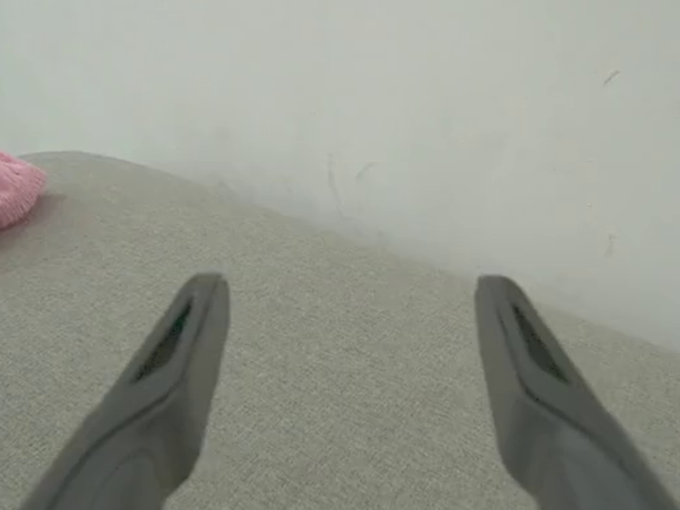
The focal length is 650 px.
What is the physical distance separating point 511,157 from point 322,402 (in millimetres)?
286

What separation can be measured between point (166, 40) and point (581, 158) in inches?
17.70

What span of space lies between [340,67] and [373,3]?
2.73 inches

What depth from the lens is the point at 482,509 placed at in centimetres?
27.3

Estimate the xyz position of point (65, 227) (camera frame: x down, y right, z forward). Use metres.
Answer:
(-0.020, -0.200, 0.473)

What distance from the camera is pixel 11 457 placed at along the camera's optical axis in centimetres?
28.6

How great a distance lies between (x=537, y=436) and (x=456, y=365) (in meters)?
0.28

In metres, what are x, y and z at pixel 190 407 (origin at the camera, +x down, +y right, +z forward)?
(0.021, -0.021, 0.091)

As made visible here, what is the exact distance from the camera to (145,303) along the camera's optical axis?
0.39 metres

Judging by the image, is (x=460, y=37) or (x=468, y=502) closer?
(x=468, y=502)

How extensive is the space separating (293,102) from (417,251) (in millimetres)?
187

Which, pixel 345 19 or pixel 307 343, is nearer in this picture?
pixel 307 343

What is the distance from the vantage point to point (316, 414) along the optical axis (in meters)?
0.31

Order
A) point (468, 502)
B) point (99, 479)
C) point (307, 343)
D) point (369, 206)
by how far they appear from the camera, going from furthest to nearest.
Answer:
1. point (369, 206)
2. point (307, 343)
3. point (468, 502)
4. point (99, 479)

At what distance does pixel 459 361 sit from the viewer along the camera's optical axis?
1.180 feet

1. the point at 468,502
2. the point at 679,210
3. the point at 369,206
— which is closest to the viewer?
the point at 468,502

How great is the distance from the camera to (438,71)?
1.701ft

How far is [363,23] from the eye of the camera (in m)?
0.54

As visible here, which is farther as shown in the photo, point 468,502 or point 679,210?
point 679,210

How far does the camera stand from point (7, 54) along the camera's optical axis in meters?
0.88

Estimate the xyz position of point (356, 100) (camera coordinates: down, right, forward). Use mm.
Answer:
(-139, 13, 581)

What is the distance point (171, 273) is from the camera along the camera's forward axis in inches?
16.57

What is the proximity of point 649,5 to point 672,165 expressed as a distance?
0.11 meters
